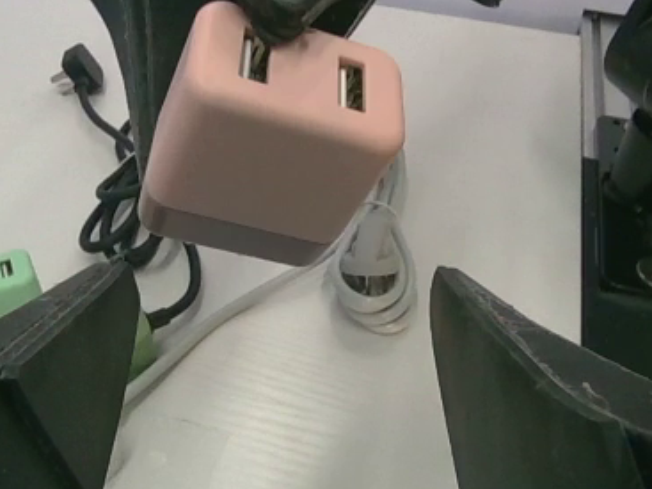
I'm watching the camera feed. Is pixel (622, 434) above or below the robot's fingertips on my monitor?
Pixel (622, 434) appears below the robot's fingertips in the shot.
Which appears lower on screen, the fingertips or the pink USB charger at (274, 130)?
The fingertips are lower in the image.
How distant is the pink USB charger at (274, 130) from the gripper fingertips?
Something like 45 millimeters.
